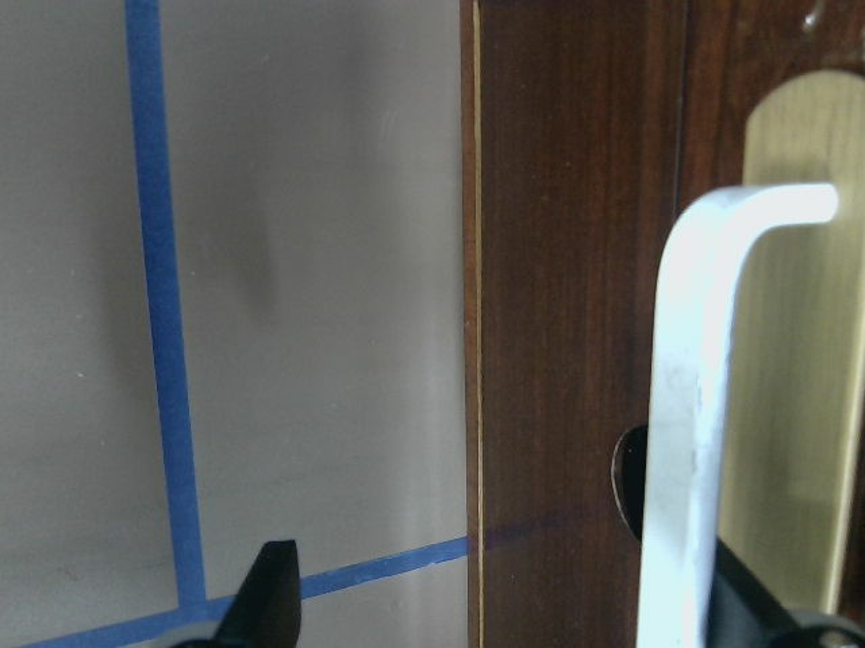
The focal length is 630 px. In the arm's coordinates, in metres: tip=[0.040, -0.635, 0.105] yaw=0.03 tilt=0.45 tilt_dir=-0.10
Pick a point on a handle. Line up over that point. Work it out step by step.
Handle: at (683, 405)
Where the gripper would land: (353, 430)
Error right in the picture ≈ 0.016 m
Error up in the picture ≈ 0.049 m
Picture right, in the arm's axes = (cos(yaw), sin(yaw)) = (cos(0.03), sin(0.03)) = (1.000, 0.030)
Picture up, in the arm's axes = (-sin(yaw), cos(yaw)) = (-0.030, 1.000)
Move = error right × picture right + error up × picture up = 0.016 × (1.000, 0.030) + 0.049 × (-0.030, 1.000) = (0.015, 0.049) m
New position = tip + move = (0.040, -0.635) + (0.015, 0.049) = (0.055, -0.586) m
Distance to move = √(0.015² + 0.049²) = 0.051 m
Lined up to begin with (within 0.02 m)? 0.051 ≥ 0.02, so no
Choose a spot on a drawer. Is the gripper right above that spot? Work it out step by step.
Drawer: at (710, 122)
Where the gripper would land: (353, 430)
Error right in the picture ≈ 0.054 m
Error up in the picture ≈ 0.105 m
Picture right, in the arm's axes = (cos(yaw), sin(yaw)) = (cos(0.03), sin(0.03)) = (1.000, 0.030)
Picture up, in the arm's axes = (-sin(yaw), cos(yaw)) = (-0.030, 1.000)
Move = error right × picture right + error up × picture up = 0.054 × (1.000, 0.030) + 0.105 × (-0.030, 1.000) = (0.051, 0.107) m
New position = tip + move = (0.040, -0.635) + (0.051, 0.107) = (0.091, -0.528) m
Distance to move = √(0.051² + 0.107²) = 0.119 m
Lined up (within 0.02 m)? 0.119 ≥ 0.02, so no
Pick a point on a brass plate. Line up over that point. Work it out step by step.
Brass plate: at (798, 338)
Where the gripper would land: (353, 430)
Error right in the picture ≈ 0.046 m
Error up in the picture ≈ 0.059 m
Picture right, in the arm's axes = (cos(yaw), sin(yaw)) = (cos(0.03), sin(0.03)) = (1.000, 0.030)
Picture up, in the arm's axes = (-sin(yaw), cos(yaw)) = (-0.030, 1.000)
Move = error right × picture right + error up × picture up = 0.046 × (1.000, 0.030) + 0.059 × (-0.030, 1.000) = (0.044, 0.060) m
New position = tip + move = (0.040, -0.635) + (0.044, 0.060) = (0.084, -0.575) m
Distance to move = √(0.044² + 0.060²) = 0.074 m
Lined up to begin with (within 0.02 m)? 0.074 ≥ 0.02, so no
